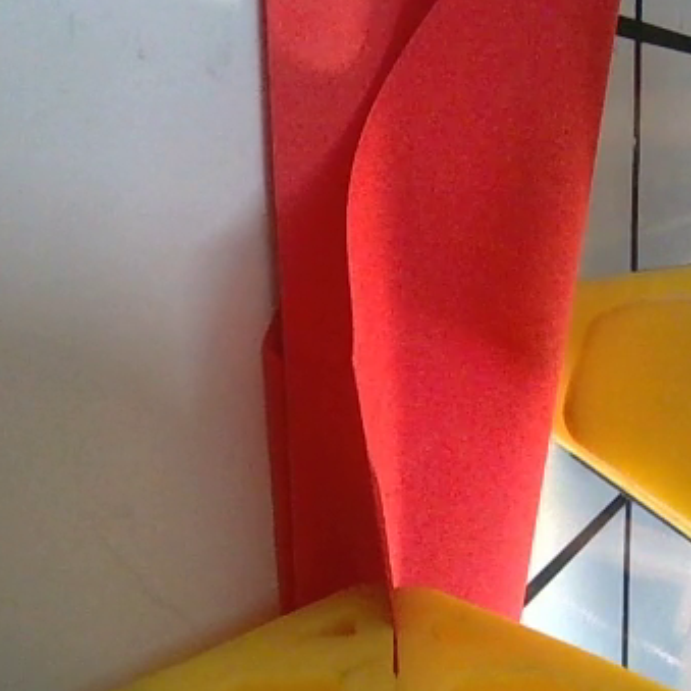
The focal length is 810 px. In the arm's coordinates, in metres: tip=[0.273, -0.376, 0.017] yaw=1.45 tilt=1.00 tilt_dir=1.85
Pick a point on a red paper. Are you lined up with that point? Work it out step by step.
Red paper: at (433, 331)
Spot straight below the gripper: (332, 610)
Offset right in the picture ≈ 0.010 m
Offset up in the picture ≈ 0.033 m
Picture right, in the arm's axes = (cos(yaw), sin(yaw)) = (cos(1.45), sin(1.45)) = (0.121, 0.993)
Picture up, in the arm's axes = (-sin(yaw), cos(yaw)) = (-0.993, 0.121)
Move = offset right * picture right + offset up * picture up = 0.010 * (0.121, 0.993) + 0.033 * (-0.993, 0.121) = (-0.032, 0.014) m
Goal = tip + move = (0.273, -0.376) + (-0.032, 0.014) = (0.241, -0.362) m
Length of the move = sqrt((-0.032)^2 + 0.014^2) = 0.035 m
Lined up (within 0.02 m)? 0.035 >= 0.02, so no
